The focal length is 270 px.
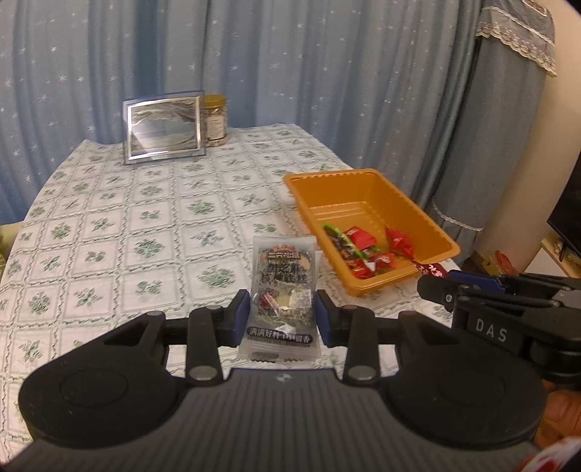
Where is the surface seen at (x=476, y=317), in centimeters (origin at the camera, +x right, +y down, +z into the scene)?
(9.7, 4.4, 10.5)

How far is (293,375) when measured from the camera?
0.060 metres

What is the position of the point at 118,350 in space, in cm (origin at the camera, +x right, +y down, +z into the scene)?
(-4.7, 3.5, 6.1)

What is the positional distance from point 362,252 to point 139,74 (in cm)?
85.1

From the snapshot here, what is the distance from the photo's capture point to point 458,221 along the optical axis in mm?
1240

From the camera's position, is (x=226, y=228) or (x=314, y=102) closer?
(x=226, y=228)

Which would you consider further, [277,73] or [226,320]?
[277,73]

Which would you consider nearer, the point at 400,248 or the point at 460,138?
the point at 400,248

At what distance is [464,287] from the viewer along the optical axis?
0.137m

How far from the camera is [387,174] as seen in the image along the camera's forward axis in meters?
1.390

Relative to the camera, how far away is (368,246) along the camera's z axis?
0.426 m

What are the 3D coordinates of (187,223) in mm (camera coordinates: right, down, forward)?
(-169, -12, 462)

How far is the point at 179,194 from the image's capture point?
522mm

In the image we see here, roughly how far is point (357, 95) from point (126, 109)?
839 mm

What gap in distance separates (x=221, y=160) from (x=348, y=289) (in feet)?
1.512

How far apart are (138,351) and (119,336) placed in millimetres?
18

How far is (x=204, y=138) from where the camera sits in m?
0.643

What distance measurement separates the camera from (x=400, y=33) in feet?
2.770

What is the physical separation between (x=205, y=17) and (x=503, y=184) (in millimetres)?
1491

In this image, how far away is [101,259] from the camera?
0.371 meters

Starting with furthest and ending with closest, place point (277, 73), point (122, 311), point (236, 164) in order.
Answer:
1. point (277, 73)
2. point (236, 164)
3. point (122, 311)

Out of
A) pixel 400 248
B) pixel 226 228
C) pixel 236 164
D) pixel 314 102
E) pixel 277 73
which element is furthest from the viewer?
pixel 314 102

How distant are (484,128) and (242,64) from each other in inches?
42.32
